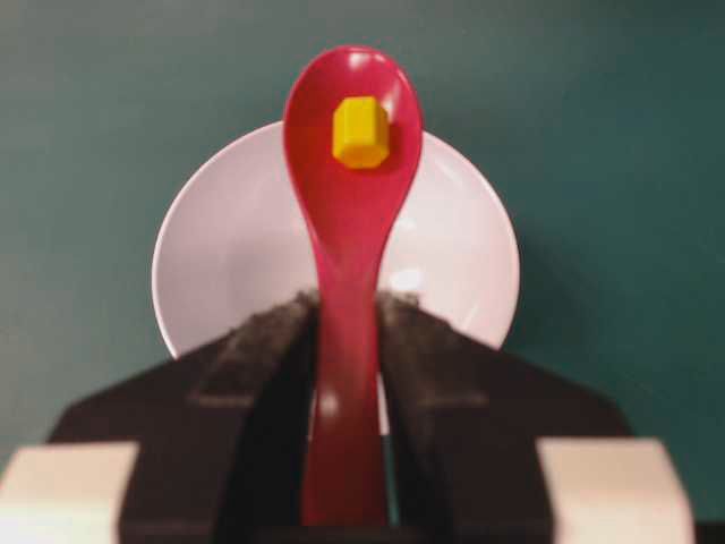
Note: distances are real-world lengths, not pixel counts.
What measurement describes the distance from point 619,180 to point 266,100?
208mm

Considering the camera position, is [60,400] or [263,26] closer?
[60,400]

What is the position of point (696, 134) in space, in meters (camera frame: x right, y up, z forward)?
(0.197, 0.086, 0.428)

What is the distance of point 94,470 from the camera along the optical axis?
7.7 cm

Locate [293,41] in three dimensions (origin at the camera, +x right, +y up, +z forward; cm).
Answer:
(-4.0, 15.0, 45.9)

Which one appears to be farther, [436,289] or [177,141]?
[177,141]

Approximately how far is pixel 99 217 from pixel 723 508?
34.2 cm

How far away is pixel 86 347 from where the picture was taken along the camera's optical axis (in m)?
0.366

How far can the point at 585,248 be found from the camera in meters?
0.392

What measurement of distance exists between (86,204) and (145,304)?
73 millimetres

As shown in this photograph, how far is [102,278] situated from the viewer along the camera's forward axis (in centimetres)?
38.4

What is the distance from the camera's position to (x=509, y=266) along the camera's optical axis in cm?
31.4

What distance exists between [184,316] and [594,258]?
215mm

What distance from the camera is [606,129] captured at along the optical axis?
0.428 metres

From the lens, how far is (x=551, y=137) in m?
0.426

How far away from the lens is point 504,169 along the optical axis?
0.415 m

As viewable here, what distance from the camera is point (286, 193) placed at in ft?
1.200

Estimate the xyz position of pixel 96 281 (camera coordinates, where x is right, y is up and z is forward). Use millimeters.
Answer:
(-136, 0, 383)

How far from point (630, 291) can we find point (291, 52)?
0.805 feet

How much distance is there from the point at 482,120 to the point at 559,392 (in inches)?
14.04

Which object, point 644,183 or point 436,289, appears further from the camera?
point 644,183
